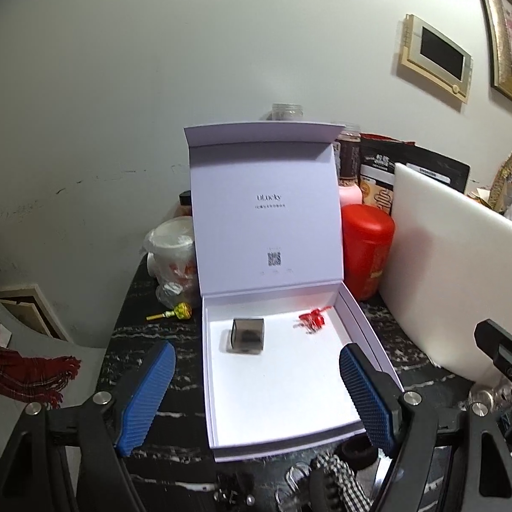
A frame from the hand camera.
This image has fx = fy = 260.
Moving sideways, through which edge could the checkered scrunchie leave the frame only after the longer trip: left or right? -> left
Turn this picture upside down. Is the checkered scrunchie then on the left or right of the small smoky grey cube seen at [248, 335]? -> left
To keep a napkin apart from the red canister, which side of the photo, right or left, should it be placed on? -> left
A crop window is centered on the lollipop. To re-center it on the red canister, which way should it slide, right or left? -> right
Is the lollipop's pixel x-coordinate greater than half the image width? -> no
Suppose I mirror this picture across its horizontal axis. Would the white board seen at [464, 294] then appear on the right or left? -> right
